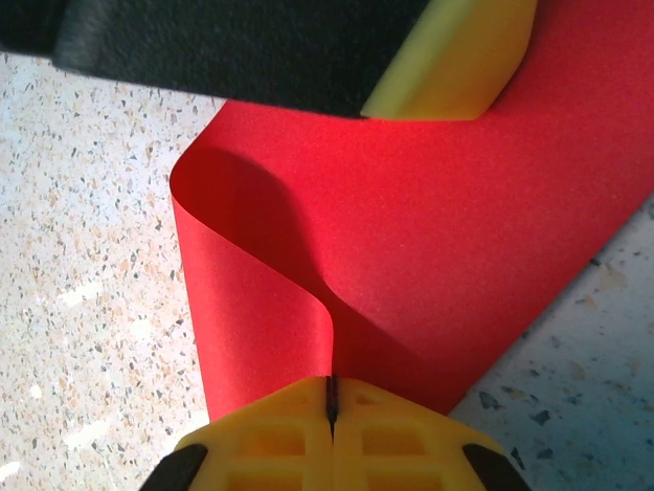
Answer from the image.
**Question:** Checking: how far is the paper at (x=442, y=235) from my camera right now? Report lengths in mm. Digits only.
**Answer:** 86

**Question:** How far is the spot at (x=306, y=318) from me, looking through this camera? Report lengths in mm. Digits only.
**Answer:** 102

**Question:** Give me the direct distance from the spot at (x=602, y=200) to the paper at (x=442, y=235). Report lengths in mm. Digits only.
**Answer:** 29

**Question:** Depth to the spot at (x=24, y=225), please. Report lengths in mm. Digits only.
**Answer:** 183

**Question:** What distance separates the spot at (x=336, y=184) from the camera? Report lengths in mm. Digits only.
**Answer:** 98

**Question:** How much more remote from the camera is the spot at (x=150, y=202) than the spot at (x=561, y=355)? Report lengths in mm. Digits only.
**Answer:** 61

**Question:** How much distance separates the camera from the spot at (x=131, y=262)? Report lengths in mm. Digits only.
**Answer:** 144

